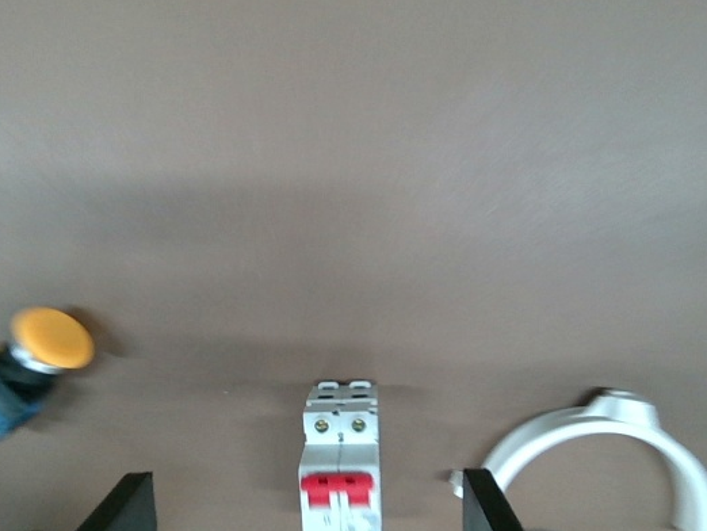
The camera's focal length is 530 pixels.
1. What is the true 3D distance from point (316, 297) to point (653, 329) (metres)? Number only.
0.181
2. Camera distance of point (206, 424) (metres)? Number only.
0.297
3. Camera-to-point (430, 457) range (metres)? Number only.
0.294
